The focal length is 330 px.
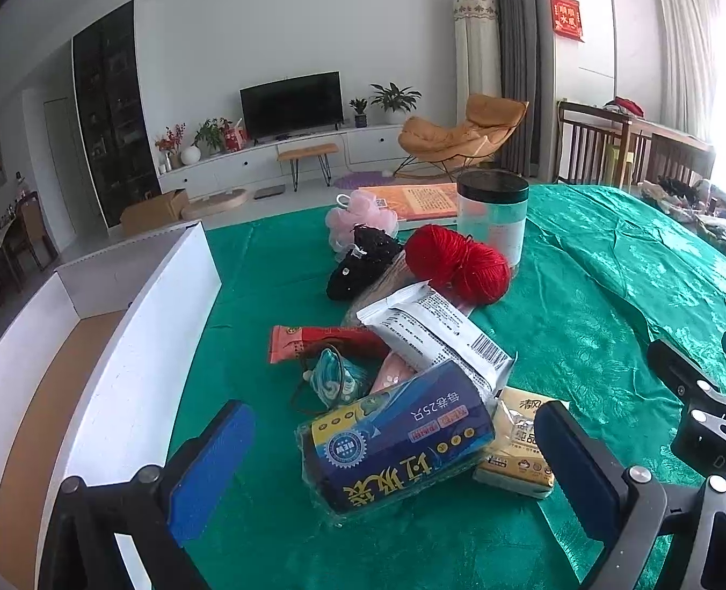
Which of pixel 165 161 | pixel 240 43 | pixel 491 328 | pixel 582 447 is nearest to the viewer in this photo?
pixel 582 447

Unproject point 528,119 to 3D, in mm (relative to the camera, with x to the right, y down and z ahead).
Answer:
(1255, -1391, 2087)

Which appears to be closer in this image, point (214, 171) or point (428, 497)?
point (428, 497)

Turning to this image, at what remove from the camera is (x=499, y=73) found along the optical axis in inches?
84.15

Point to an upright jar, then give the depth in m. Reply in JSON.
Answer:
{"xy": [492, 218], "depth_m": 0.319}

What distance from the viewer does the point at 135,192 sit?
2.54 m

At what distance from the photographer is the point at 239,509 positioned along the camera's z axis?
0.613 feet

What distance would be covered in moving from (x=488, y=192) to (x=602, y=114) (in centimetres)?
210.9

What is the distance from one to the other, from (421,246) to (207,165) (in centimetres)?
286.4

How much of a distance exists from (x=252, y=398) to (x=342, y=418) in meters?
0.13

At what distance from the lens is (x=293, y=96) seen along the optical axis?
7.935ft

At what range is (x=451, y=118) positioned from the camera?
263.6 centimetres

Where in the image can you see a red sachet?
(318, 341)

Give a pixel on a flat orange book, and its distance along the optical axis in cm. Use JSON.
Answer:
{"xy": [415, 202], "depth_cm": 54.0}

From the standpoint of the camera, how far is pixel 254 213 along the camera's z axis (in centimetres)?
227.7

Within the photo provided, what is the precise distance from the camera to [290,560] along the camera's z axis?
0.509 ft

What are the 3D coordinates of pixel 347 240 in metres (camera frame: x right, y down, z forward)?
(-0.021, -0.072, 0.435)

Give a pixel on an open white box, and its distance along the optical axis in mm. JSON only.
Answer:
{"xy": [136, 325], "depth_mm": 225}

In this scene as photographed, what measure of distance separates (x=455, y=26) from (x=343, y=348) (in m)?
3.01

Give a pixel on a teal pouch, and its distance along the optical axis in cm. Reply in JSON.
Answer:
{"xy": [333, 376], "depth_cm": 23.6}

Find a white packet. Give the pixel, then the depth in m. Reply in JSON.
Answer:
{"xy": [435, 335], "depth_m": 0.242}

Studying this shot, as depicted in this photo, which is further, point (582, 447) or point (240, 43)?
point (240, 43)

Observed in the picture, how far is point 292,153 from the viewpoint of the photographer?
95.88 inches
